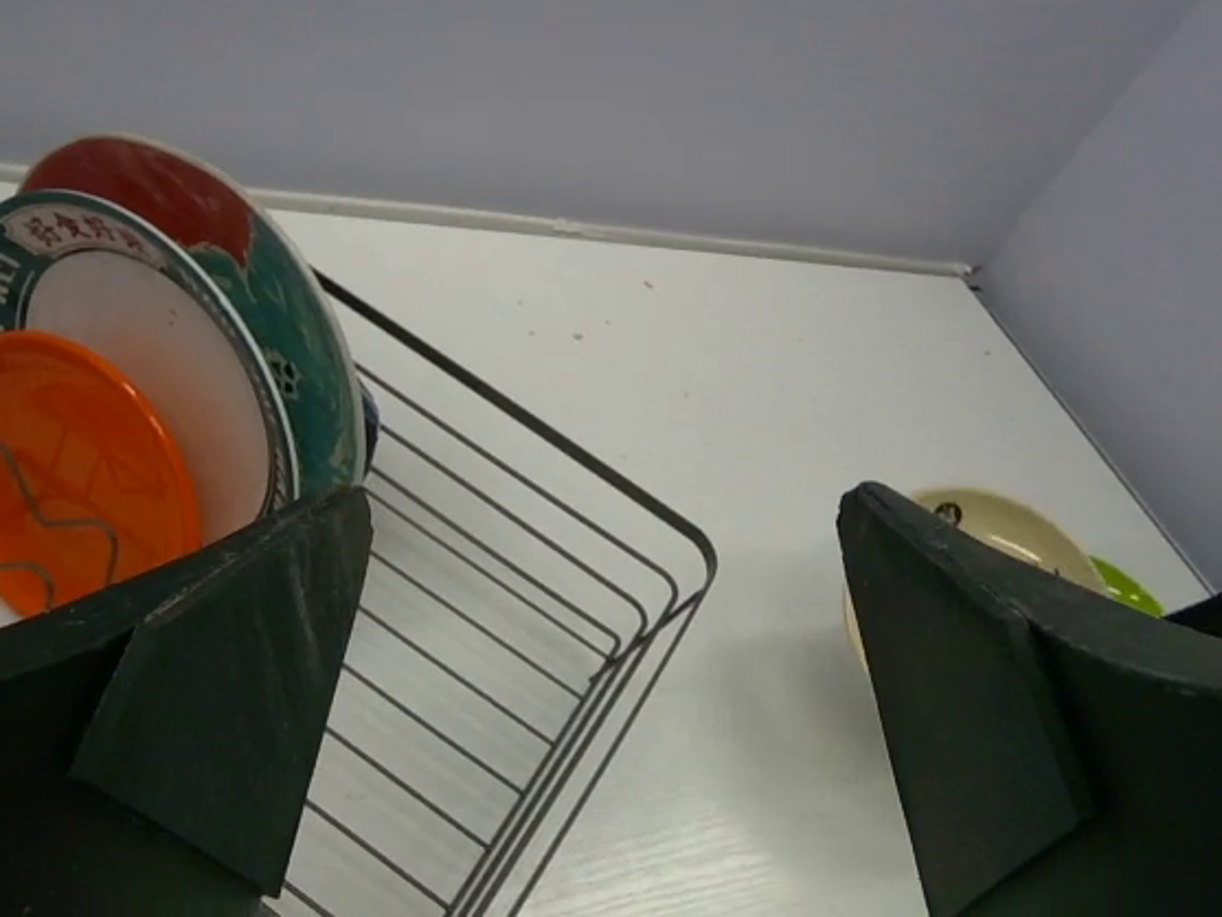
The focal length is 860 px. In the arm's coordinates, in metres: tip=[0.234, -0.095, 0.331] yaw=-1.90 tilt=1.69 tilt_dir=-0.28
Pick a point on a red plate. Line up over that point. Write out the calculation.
Red plate: at (150, 194)
Where the gripper would land: below the image
Offset right in the image ≈ -0.160 m
Offset up in the image ≈ 0.208 m
Image right, in the arm's axes = (cos(yaw), sin(yaw)) = (cos(-1.90), sin(-1.90)) = (-0.323, -0.946)
Image up, in the arm's axes = (-sin(yaw), cos(yaw)) = (0.946, -0.323)
Move = offset right × image right + offset up × image up = -0.160 × (-0.323, -0.946) + 0.208 × (0.946, -0.323) = (0.248, 0.084) m
Goal = tip + move = (0.234, -0.095) + (0.248, 0.084) = (0.482, -0.011) m
Distance to move = √(0.248² + 0.084²) = 0.262 m
Lined up before the move (within 0.02 m)? 0.262 ≥ 0.02, so no
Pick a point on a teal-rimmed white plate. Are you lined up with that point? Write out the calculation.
Teal-rimmed white plate: at (227, 358)
Where the gripper would land: below the image
Offset right in the image ≈ -0.116 m
Offset up in the image ≈ 0.170 m
Image right, in the arm's axes = (cos(yaw), sin(yaw)) = (cos(-1.90), sin(-1.90)) = (-0.323, -0.946)
Image up, in the arm's axes = (-sin(yaw), cos(yaw)) = (0.946, -0.323)
Move = offset right × image right + offset up × image up = -0.116 × (-0.323, -0.946) + 0.170 × (0.946, -0.323) = (0.198, 0.055) m
Goal = tip + move = (0.234, -0.095) + (0.198, 0.055) = (0.432, -0.040) m
Distance to move = √(0.198² + 0.055²) = 0.205 m
Lined up (within 0.02 m)? 0.205 ≥ 0.02, so no
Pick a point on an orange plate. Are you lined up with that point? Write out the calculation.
Orange plate: at (62, 479)
Where the gripper would land: below the image
Offset right in the image ≈ -0.177 m
Offset up in the image ≈ 0.150 m
Image right, in the arm's axes = (cos(yaw), sin(yaw)) = (cos(-1.90), sin(-1.90)) = (-0.323, -0.946)
Image up, in the arm's axes = (-sin(yaw), cos(yaw)) = (0.946, -0.323)
Move = offset right × image right + offset up × image up = -0.177 × (-0.323, -0.946) + 0.150 × (0.946, -0.323) = (0.199, 0.119) m
Goal = tip + move = (0.234, -0.095) + (0.199, 0.119) = (0.433, 0.024) m
Distance to move = √(0.199² + 0.119²) = 0.232 m
Lined up (within 0.02 m)? 0.232 ≥ 0.02, so no
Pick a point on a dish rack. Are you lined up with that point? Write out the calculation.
Dish rack: at (589, 589)
Where the gripper would land: below the image
Offset right in the image ≈ 0.088 m
Offset up in the image ≈ 0.209 m
Image right, in the arm's axes = (cos(yaw), sin(yaw)) = (cos(-1.90), sin(-1.90)) = (-0.323, -0.946)
Image up, in the arm's axes = (-sin(yaw), cos(yaw)) = (0.946, -0.323)
Move = offset right × image right + offset up × image up = 0.088 × (-0.323, -0.946) + 0.209 × (0.946, -0.323) = (0.169, -0.151) m
Goal = tip + move = (0.234, -0.095) + (0.169, -0.151) = (0.403, -0.246) m
Distance to move = √(0.169² + (-0.151)²) = 0.227 m
Lined up (within 0.02 m)? 0.227 ≥ 0.02, so no
